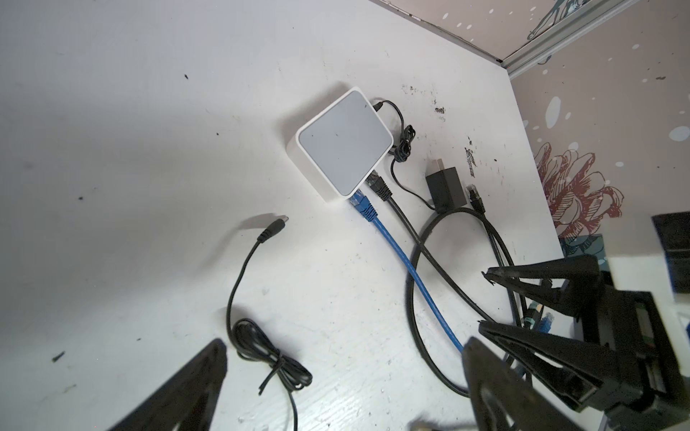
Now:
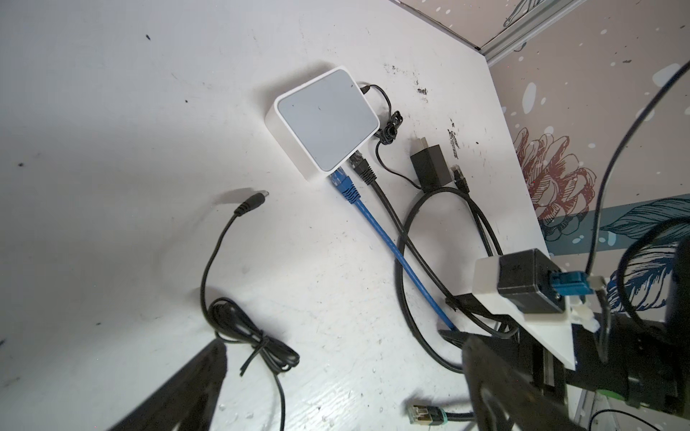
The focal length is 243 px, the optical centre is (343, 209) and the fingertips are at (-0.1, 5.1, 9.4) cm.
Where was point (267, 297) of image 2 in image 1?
[284, 317]
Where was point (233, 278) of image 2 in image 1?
[254, 299]
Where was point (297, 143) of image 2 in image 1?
[316, 170]
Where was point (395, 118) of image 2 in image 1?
[408, 131]
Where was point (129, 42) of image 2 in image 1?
[170, 81]
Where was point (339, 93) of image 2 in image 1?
[355, 117]
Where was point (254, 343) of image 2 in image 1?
[271, 362]
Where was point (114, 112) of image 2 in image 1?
[156, 148]
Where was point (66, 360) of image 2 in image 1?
[112, 371]
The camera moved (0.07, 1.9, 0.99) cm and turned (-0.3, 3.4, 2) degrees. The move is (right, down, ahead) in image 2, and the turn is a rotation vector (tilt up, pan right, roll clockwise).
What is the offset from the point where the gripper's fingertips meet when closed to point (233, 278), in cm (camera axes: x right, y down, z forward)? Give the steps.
In image 1: (254, 299)
Lens distortion: small, but non-square pixels can throw off triangulation
Depth by eye ≈ 16.1 cm
Right of the camera ≈ -7.3 cm
Down from the camera ≈ 4.3 cm
From the fingertips = (right, down, depth) - fingertips = (-7.3, 4.3, 16.1) - (-0.1, 5.1, 9.4) = (-7.2, -0.8, 6.7) cm
If I closed now, would that point be between the fingertips? no
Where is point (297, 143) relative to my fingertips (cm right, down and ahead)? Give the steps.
In image 1: (316, 170)
Lens distortion: small
Without the rotation = (316, 170) rotated by (0.3, -3.4, -2) degrees = (300, 170)
Parallax in y = 170 - 143 = 27 px
Pixels from centre = 170 - 209 = -39 px
Depth = (focal length * move down - pixels from centre * move ahead) / parallax = (243 * 1.9 - (-39) * 0.99) / 27 = (461.7 - (-38.61)) / 27 = 500.31 / 27 = 18.5 cm
Right of the camera ≈ -3.5 cm
Down from the camera ≈ -4.8 cm
From the fingertips = (right, down, depth) - fingertips = (-3.5, -4.8, 18.5) - (-0.1, 5.1, 9.4) = (-3.4, -9.9, 9.1) cm
If I closed now, would that point be between the fingertips? no
